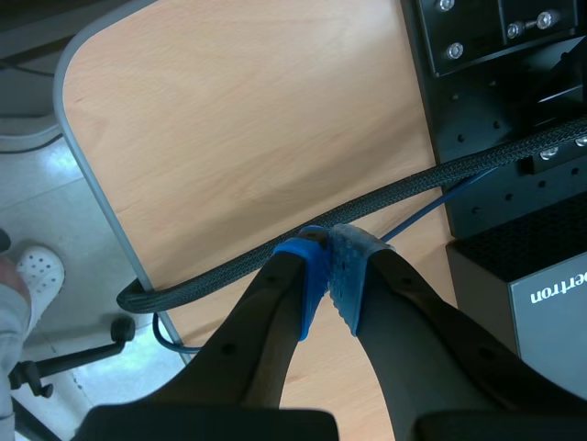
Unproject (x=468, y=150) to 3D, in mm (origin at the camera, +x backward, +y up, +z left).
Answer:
(-272, 58, -130)

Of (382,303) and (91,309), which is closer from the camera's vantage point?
(382,303)

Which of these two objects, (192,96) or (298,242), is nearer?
(298,242)

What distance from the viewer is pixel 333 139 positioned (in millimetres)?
263

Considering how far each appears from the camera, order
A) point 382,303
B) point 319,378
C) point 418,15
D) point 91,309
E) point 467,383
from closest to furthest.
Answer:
point 467,383, point 382,303, point 418,15, point 319,378, point 91,309

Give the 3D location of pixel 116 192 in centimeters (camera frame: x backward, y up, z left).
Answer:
(-25.2, 2.4, 12.6)

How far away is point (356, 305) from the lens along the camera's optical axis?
0.111 meters

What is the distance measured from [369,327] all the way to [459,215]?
0.214 metres

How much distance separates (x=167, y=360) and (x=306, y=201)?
1023 mm

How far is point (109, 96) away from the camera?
233mm

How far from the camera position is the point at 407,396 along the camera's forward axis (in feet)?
0.279

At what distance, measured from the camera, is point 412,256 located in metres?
0.300

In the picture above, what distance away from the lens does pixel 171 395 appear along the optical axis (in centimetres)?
5.8

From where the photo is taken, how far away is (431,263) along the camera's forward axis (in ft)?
0.998

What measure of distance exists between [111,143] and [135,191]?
0.115 feet

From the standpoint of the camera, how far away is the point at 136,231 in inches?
10.28

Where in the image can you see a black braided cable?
(249, 261)

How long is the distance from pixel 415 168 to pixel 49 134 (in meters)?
0.953
